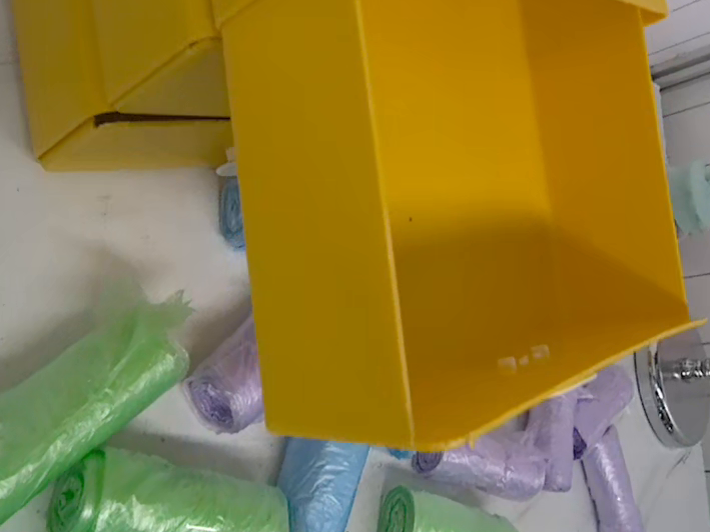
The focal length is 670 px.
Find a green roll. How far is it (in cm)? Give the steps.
Position in the image: (132, 509)
Endpoints: (50, 503), (289, 521)
Span in the image = √((289 − 50)² + (521 − 503)²) = 240 px
Actual span ≈ 10.7 cm
Depth = focal length × actual span ÷ span in the image = 670 × 10.7 ÷ 240 = 29.9 cm
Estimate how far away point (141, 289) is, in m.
0.323
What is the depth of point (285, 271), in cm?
18.3
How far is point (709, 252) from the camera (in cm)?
84.3
